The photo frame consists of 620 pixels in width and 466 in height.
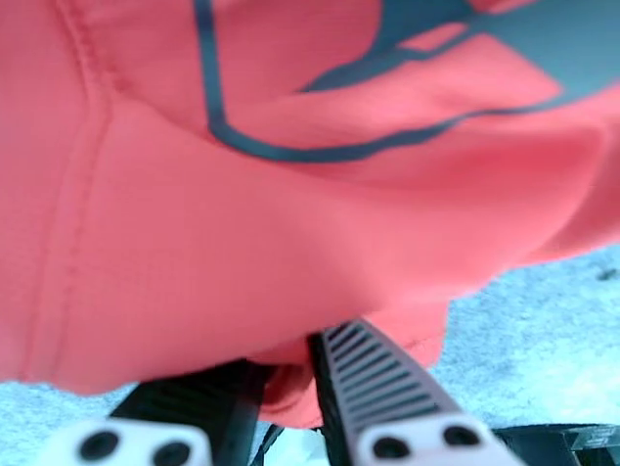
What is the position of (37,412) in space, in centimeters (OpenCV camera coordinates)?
(-14.8, 9.7, 23.9)

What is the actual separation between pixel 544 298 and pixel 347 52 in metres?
0.135

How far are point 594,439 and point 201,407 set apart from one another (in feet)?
0.991

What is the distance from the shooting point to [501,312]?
18.8 centimetres

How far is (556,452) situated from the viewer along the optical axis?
11.23 inches

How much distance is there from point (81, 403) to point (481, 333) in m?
0.205

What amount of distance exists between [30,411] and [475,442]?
0.250 metres

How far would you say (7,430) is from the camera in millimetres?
254

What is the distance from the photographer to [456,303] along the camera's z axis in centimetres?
18.3

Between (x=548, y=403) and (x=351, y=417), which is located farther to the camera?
(x=548, y=403)

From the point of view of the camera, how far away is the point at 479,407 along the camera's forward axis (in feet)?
0.814

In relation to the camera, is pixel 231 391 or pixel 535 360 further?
pixel 535 360

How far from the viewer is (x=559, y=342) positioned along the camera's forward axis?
0.204 meters

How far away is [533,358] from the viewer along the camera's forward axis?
8.43 inches

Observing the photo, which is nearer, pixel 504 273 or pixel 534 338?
pixel 504 273

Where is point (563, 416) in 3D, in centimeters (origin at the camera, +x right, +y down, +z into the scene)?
(14.9, 10.7, 26.0)

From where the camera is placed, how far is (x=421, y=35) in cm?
10.3
